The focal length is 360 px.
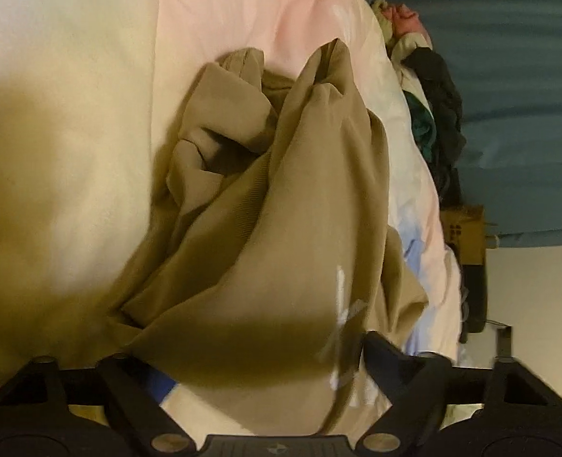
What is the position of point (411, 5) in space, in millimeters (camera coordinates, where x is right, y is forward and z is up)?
(521, 1178, 901)

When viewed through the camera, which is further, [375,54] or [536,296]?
[536,296]

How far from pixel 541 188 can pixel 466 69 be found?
0.784 m

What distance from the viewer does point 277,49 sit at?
213mm

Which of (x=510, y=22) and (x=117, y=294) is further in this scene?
(x=510, y=22)

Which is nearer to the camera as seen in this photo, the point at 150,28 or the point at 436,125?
the point at 150,28

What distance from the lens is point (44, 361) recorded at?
83mm

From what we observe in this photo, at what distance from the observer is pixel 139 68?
0.119m

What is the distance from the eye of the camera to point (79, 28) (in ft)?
0.307

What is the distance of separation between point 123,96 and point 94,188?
3.6cm

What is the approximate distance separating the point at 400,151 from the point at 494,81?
1.230 metres

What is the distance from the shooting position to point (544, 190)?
5.077ft

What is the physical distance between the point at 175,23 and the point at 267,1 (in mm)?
95

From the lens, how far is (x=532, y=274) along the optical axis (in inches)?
66.66

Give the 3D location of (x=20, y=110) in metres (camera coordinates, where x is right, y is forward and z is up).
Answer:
(-0.074, 0.080, 0.035)

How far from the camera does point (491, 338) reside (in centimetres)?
160.5

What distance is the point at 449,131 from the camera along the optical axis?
114.6 cm

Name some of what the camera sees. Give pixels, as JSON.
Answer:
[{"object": "bunched-up khaki shirt", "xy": [274, 224]}]
